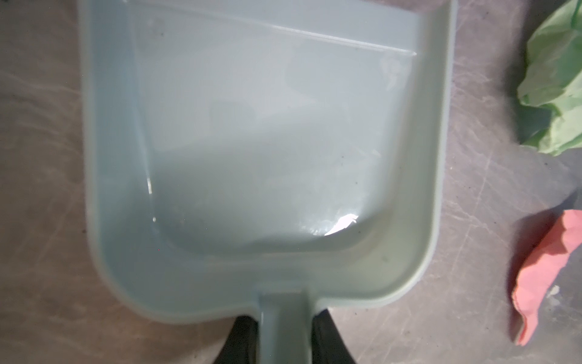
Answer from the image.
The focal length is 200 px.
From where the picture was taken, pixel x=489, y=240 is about 12.9 cm away.
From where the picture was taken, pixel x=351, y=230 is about 10.1 cm away.
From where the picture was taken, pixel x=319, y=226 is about 9.7 cm away.
